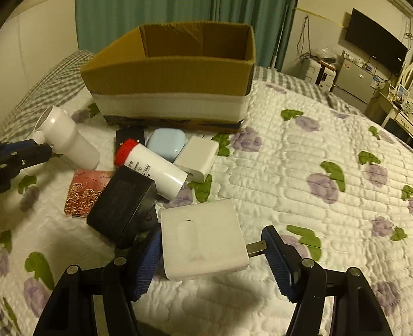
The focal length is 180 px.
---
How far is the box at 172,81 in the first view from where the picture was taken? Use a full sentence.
Looking through the camera, the box at 172,81 in the first view is about 16.9 centimeters away.

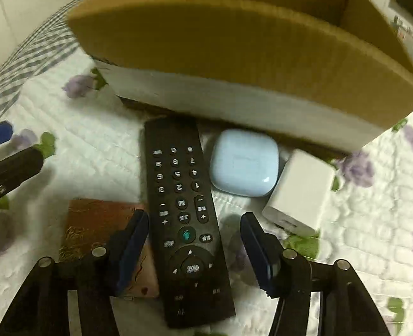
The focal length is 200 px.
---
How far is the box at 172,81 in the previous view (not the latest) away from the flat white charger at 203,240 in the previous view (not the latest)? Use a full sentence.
The estimated distance from the flat white charger at 203,240 in the previous view (not the latest) to the box at 172,81 in the previous view (not the latest) is 15.7 centimeters.

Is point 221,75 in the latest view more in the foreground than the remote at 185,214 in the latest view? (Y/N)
Y

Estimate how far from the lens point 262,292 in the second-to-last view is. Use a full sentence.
Point 262,292 in the second-to-last view lies at roughly 10.9 centimeters from the camera.

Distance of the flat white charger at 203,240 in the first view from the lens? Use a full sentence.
The range from the camera to the flat white charger at 203,240 in the first view is 9.8 centimeters.

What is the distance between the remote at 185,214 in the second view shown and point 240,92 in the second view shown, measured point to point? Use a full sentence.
The actual distance between the remote at 185,214 in the second view shown and point 240,92 in the second view shown is close to 7.9 centimeters.

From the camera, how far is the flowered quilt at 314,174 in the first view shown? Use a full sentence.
In camera coordinates, the flowered quilt at 314,174 in the first view shown has a depth of 19.1 centimeters.

